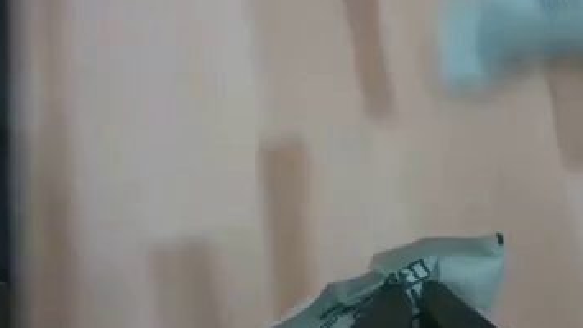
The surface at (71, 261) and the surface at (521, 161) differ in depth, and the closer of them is the surface at (521, 161).
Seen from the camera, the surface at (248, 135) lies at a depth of 17.4 cm.
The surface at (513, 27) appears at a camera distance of 14.2 cm.
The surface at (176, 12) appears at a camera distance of 19.8 cm.
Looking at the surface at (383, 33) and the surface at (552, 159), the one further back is the surface at (383, 33).
